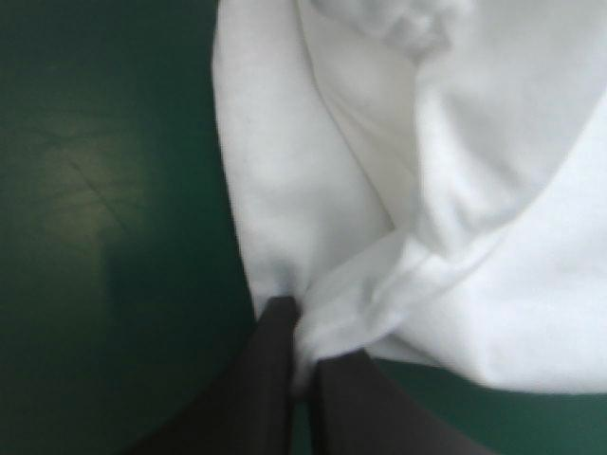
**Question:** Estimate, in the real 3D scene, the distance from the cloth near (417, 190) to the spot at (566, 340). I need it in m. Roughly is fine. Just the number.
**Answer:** 0.05

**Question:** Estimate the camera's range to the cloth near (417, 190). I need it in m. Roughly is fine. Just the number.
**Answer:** 0.11

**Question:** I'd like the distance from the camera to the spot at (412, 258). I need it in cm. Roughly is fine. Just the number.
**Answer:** 11

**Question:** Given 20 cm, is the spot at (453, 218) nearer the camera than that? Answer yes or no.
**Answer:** Yes

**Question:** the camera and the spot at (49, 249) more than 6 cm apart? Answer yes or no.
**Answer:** Yes

